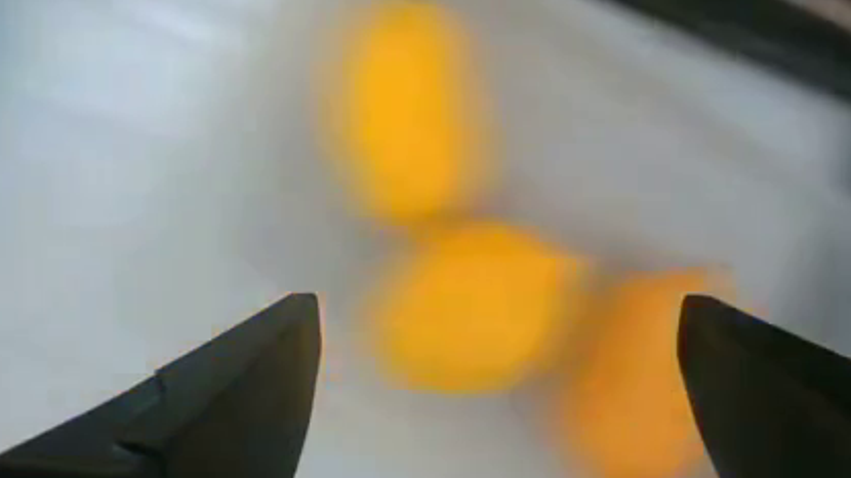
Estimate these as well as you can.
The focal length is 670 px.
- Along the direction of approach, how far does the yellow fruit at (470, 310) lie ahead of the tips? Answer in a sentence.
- Moving straight along its axis, the tool tip reaches the level of the yellow fruit at (470, 310) after 0.082 metres.
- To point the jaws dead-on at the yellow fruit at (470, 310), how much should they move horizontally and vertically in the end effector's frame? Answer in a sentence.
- In the end effector's frame, pointing the fingers straight at the yellow fruit at (470, 310) calls for a shift of 0.002 metres left and 0.045 metres down.
